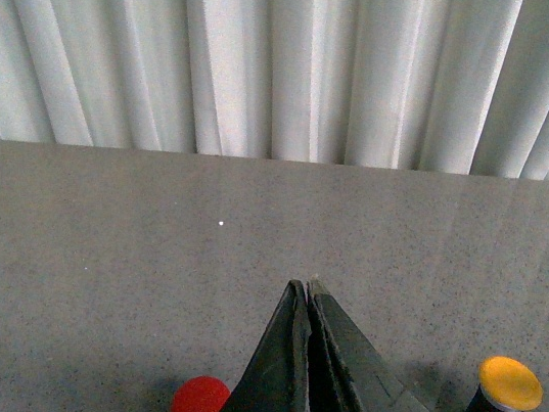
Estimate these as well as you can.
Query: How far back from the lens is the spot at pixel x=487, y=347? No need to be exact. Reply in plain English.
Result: The z-distance from the camera to the spot at pixel x=487, y=347 is 0.38 m.
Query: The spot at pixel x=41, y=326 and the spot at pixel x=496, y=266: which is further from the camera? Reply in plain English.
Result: Between the spot at pixel x=41, y=326 and the spot at pixel x=496, y=266, the greater distance from the camera belongs to the spot at pixel x=496, y=266.
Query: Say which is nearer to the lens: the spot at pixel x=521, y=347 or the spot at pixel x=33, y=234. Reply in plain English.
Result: In the comparison between the spot at pixel x=521, y=347 and the spot at pixel x=33, y=234, the closer to the camera is the spot at pixel x=521, y=347.
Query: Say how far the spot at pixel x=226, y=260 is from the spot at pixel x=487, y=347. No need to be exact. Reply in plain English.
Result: From the spot at pixel x=226, y=260 to the spot at pixel x=487, y=347 it is 0.28 m.
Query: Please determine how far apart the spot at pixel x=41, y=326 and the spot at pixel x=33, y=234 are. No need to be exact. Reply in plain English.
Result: Measured point to point, the spot at pixel x=41, y=326 and the spot at pixel x=33, y=234 are 0.18 m apart.
